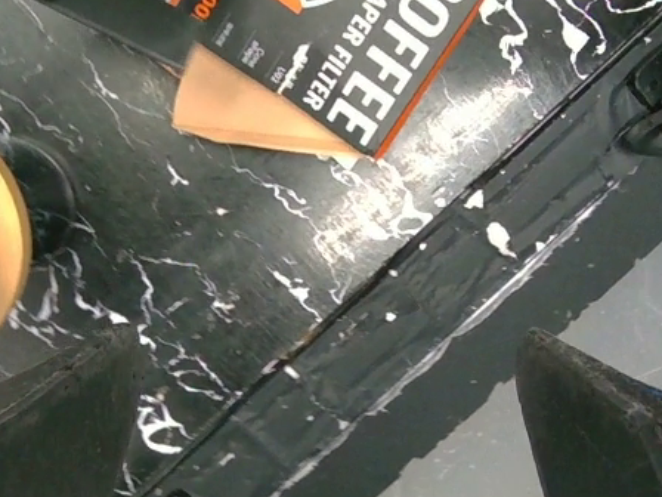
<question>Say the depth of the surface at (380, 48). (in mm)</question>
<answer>348 millimeters.</answer>
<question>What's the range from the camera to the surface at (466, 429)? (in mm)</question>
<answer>454 millimeters.</answer>
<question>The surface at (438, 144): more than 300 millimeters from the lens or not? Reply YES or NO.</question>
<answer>YES.</answer>
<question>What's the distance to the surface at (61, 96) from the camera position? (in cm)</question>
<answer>38.5 centimeters.</answer>
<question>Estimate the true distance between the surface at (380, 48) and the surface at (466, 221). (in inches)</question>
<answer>5.4 inches.</answer>
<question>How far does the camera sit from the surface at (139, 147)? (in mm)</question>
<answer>395 millimeters.</answer>
